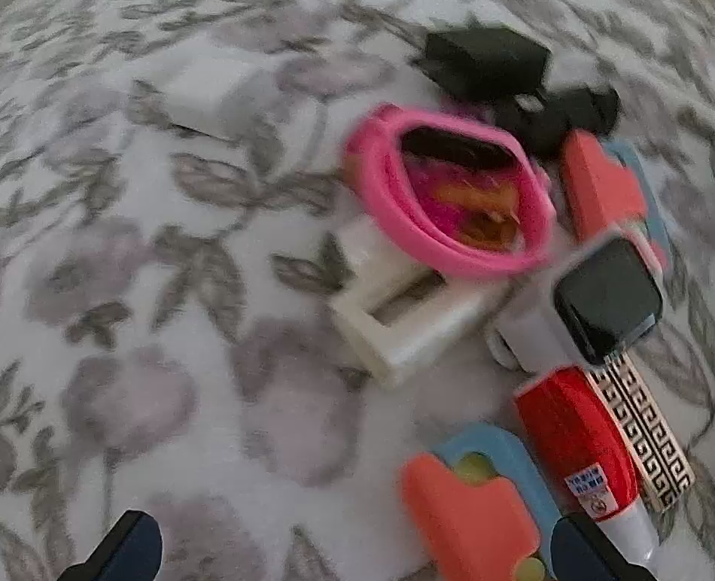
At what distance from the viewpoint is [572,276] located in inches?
4.73

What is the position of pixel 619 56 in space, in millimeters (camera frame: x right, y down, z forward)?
(164, -160, 236)

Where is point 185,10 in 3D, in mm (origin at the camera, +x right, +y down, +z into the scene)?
(-129, -227, 297)

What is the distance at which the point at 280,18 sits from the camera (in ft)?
0.81

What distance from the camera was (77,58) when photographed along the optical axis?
293 mm

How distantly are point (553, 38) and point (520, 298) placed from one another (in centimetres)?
19.8

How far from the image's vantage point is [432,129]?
0.13 m

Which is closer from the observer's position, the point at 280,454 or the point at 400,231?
the point at 400,231

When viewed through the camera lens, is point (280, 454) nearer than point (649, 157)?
Yes

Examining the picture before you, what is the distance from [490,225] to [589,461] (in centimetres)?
7.9

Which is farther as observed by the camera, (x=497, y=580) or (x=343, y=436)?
(x=343, y=436)

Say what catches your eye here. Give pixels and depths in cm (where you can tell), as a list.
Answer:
- white block [416, 311]: 13.7 cm
- pink ring [446, 197]
- smartwatch [607, 299]: 11.9 cm
- patterned strip [644, 445]: 12.5 cm
- small white box [220, 91]: 20.0 cm
- red tube [577, 445]: 12.4 cm

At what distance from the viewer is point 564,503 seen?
0.13 m

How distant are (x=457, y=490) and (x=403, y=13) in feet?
0.88

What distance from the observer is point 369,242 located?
0.495ft

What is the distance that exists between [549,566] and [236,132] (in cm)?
22.4

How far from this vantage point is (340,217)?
7.39 inches

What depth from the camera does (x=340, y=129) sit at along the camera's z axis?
21.2 centimetres
